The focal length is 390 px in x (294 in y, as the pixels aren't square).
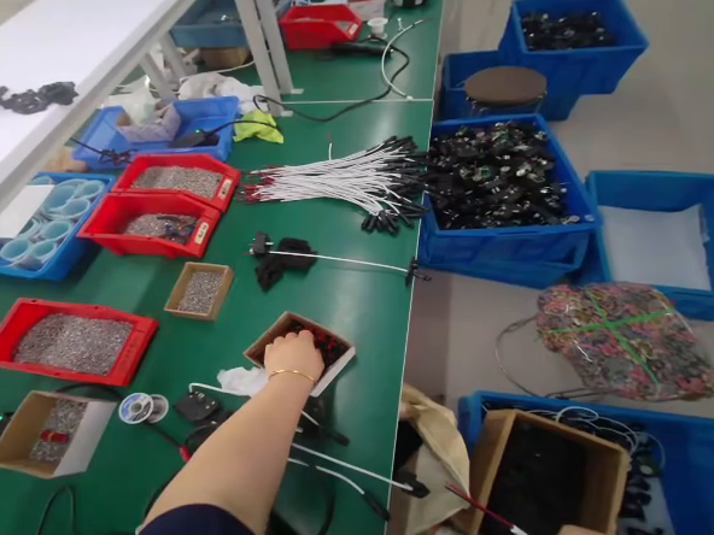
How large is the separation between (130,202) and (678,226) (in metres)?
1.93

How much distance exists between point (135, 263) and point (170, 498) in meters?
0.69

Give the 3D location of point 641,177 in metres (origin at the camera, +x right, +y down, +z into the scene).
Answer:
(0.973, -0.423, 1.495)

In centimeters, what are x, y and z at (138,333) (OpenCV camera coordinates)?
(-40.5, 16.3, 67.5)

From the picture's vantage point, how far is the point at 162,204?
32.44 inches

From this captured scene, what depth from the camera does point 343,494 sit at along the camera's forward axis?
58.0 centimetres

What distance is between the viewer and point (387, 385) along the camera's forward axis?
68.5 centimetres

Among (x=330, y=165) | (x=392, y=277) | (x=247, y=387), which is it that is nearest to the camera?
(x=247, y=387)

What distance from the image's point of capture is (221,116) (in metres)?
1.03

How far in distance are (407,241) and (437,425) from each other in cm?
48.8

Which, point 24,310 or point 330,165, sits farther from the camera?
point 330,165

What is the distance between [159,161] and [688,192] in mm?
1772

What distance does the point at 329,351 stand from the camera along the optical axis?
670 millimetres

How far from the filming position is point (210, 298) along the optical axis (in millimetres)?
758

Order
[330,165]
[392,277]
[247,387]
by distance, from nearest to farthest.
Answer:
[247,387], [392,277], [330,165]

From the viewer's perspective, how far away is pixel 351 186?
2.873 feet

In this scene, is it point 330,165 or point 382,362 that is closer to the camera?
point 382,362

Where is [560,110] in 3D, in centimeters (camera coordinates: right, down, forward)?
(92.2, -96.8, 190.5)

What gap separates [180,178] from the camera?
0.85 m

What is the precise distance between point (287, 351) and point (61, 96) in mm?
536

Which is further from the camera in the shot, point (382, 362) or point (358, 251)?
point (358, 251)

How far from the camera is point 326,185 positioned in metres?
0.88

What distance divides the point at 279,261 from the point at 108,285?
392 millimetres
